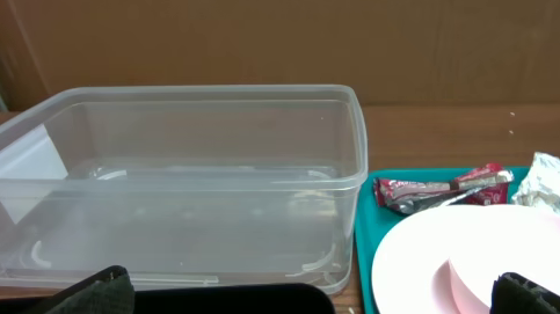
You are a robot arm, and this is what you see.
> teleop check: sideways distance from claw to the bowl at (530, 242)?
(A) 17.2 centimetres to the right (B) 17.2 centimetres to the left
A
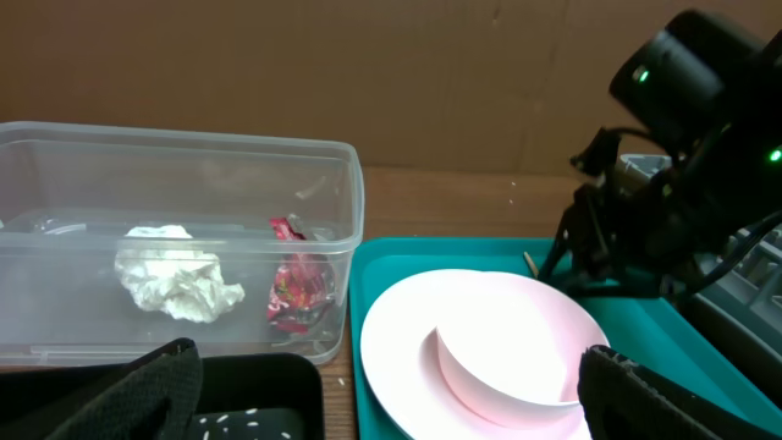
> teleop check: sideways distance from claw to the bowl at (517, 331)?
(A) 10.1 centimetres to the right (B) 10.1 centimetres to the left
A
